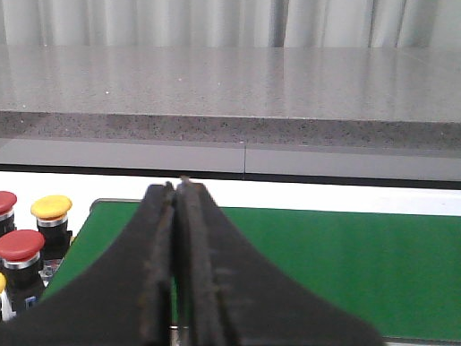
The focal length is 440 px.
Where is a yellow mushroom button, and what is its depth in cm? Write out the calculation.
Location: (54, 206)
Opposite edges: (31, 207), (71, 207)
Span in pixels = 71 - 31 = 40 px
Actual span ≈ 3.6 cm
Distance = focal length · actual span / span in pixels = 440 · 3.6 / 40 = 39.6 cm
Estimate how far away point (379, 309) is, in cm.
28.8
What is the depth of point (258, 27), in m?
1.21
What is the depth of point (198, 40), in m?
1.23
